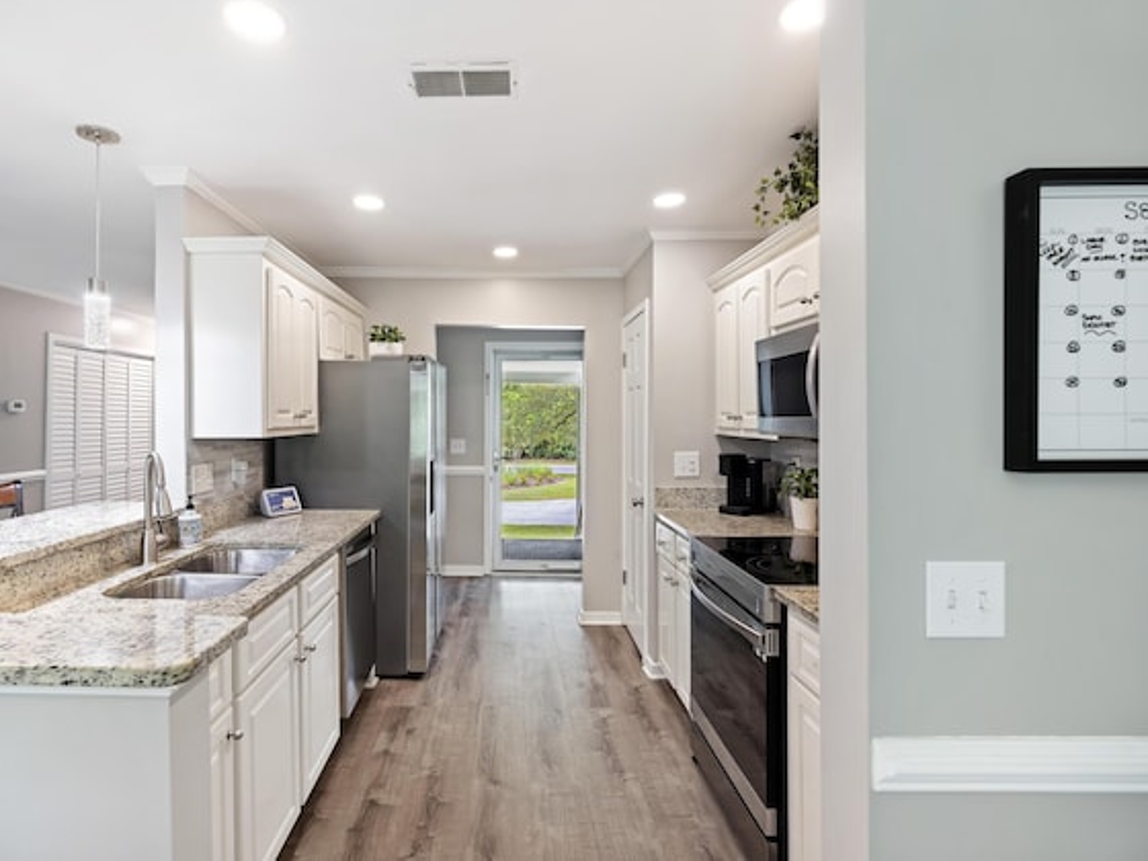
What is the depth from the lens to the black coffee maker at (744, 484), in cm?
327.1
